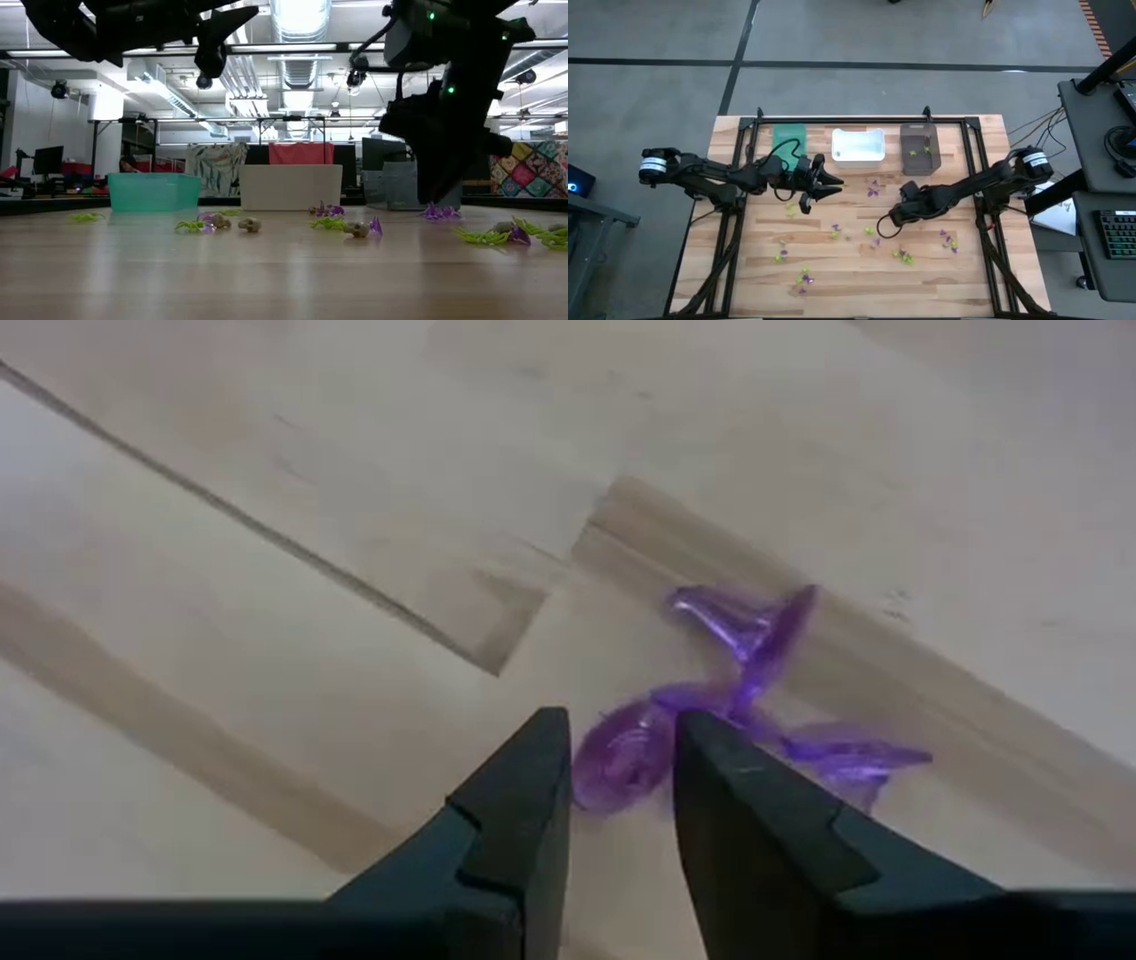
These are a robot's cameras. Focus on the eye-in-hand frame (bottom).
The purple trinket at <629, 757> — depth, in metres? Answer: 0.131 m
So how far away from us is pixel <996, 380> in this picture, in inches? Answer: 5.2 in
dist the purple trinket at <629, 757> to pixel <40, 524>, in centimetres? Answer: 11.8 cm
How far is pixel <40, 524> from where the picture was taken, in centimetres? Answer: 13.5 cm
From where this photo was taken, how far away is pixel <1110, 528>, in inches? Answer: 5.1 in
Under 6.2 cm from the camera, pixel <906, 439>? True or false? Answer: false
